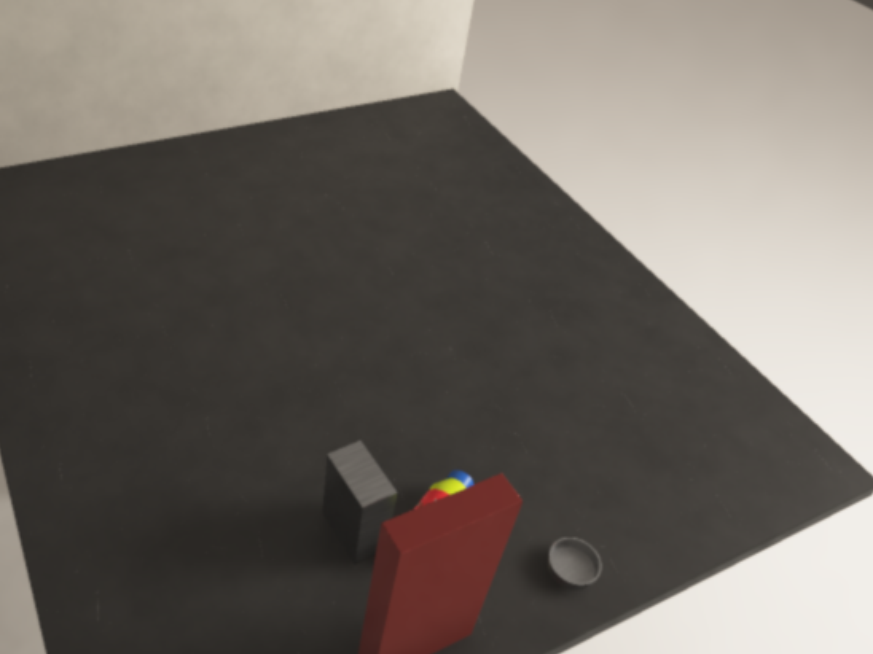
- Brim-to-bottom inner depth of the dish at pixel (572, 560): 1.3 cm
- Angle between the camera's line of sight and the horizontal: 43 degrees
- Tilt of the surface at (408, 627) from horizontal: 90 degrees
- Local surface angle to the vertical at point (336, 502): 0 degrees
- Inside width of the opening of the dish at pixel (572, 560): 5.3 cm
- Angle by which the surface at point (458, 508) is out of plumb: 90 degrees
